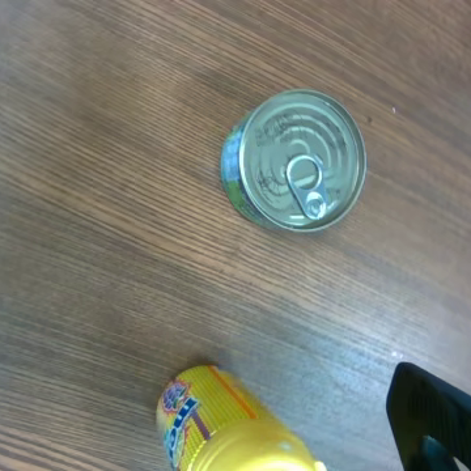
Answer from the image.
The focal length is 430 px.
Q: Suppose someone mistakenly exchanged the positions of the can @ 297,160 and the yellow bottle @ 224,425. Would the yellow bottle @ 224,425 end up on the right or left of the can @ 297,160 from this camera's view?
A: right
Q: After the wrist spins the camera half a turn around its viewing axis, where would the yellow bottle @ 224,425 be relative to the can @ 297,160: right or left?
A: right
